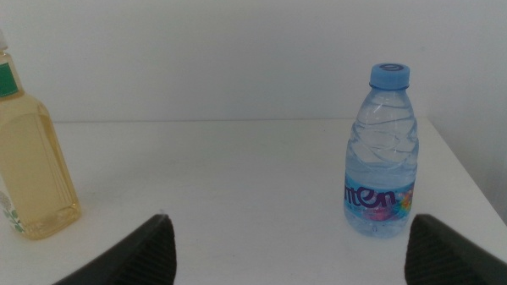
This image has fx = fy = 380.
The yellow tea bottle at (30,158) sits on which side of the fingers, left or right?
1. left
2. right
1
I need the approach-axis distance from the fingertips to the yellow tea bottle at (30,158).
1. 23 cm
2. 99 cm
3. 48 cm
1
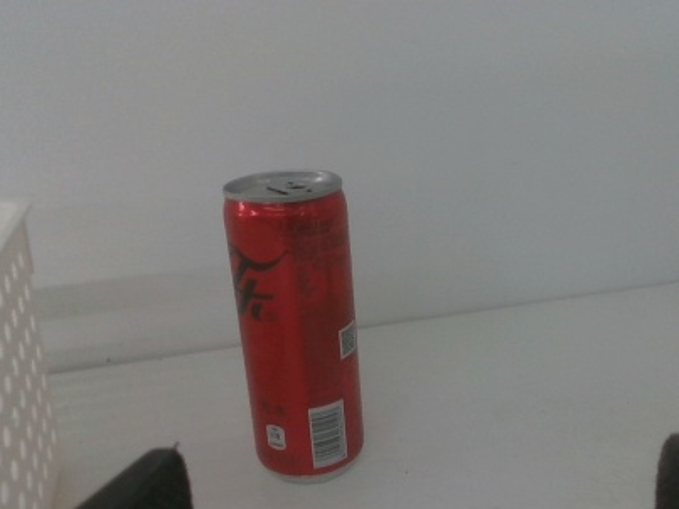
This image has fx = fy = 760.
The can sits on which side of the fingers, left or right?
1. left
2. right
1
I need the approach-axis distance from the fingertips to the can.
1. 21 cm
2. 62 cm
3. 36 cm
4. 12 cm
1
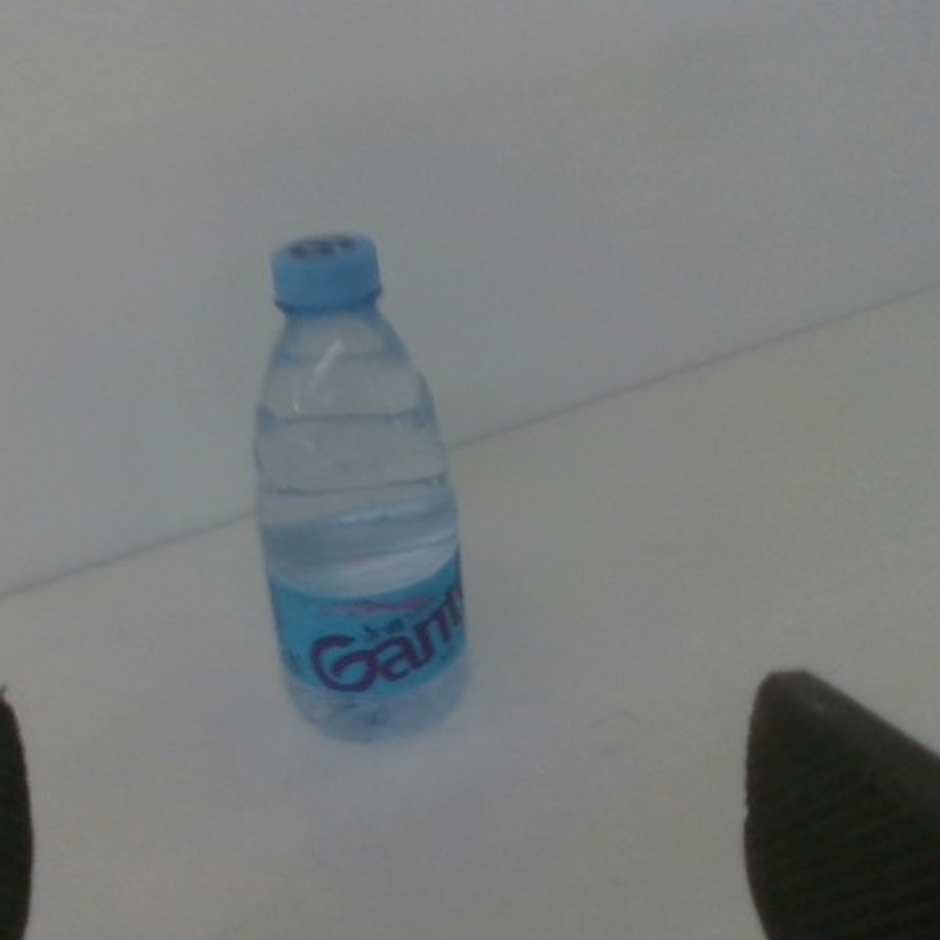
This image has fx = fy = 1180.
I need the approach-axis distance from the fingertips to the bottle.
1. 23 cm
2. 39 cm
1
